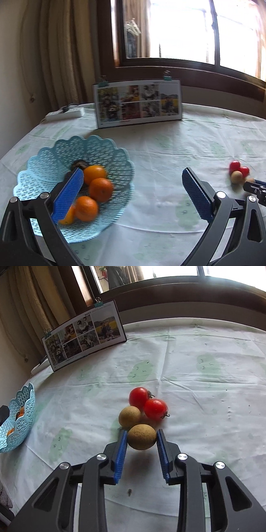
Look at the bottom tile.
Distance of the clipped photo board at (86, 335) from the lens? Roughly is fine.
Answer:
Around 35 cm.
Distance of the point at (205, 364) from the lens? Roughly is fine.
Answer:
Around 19 cm.
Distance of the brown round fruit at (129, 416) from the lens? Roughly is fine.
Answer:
Around 15 cm.
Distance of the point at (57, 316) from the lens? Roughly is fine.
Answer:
Around 59 cm.
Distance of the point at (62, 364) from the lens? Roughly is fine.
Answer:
Around 39 cm.
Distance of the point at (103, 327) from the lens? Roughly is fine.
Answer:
Around 33 cm.
